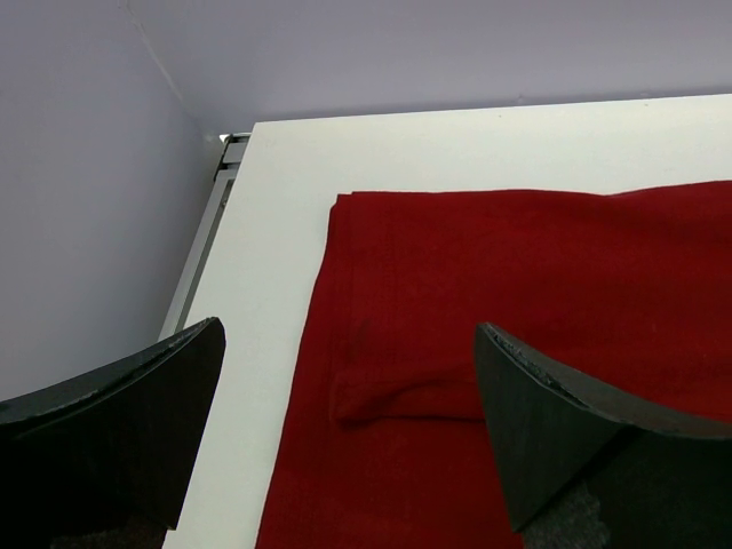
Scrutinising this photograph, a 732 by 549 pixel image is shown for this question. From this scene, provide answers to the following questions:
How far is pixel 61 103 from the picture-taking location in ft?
0.825

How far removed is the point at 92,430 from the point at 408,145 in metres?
0.275

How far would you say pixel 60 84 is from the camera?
251 millimetres

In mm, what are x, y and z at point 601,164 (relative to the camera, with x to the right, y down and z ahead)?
(146, -70, 274)

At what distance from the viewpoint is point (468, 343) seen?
0.756ft

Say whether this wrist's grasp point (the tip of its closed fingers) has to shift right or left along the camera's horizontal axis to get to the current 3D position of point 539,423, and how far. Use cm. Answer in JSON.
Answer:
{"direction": "right", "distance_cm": 4.3}

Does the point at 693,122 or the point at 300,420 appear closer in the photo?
the point at 300,420

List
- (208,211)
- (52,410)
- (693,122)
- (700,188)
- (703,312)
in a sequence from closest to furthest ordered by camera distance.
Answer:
(52,410) < (703,312) < (700,188) < (693,122) < (208,211)

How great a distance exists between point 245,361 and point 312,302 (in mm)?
51

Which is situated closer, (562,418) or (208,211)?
(562,418)

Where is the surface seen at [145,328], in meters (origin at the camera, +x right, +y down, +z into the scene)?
(-0.152, 0.036, 0.310)

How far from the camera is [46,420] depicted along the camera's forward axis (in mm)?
68

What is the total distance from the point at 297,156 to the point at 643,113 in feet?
0.768

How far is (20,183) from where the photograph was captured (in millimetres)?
230

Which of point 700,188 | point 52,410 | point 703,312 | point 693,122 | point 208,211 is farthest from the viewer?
point 208,211

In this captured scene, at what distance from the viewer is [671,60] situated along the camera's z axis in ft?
0.897

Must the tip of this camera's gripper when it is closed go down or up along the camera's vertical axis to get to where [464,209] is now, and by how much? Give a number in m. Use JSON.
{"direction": "up", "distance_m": 0.059}

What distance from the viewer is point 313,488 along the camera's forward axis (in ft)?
0.690

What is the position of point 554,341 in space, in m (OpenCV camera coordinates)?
(0.094, 0.032, 0.222)

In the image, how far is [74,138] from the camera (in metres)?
0.260

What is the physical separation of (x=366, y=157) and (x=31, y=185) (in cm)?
20.0

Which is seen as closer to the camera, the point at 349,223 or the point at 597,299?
the point at 597,299

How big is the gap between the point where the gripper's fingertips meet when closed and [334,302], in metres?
0.110

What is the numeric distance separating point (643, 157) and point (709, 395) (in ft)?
0.484

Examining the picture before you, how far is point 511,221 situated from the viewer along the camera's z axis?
26.1cm

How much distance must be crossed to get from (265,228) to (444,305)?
135 millimetres

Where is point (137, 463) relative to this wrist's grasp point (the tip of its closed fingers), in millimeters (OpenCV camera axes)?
(-42, 22, -55)
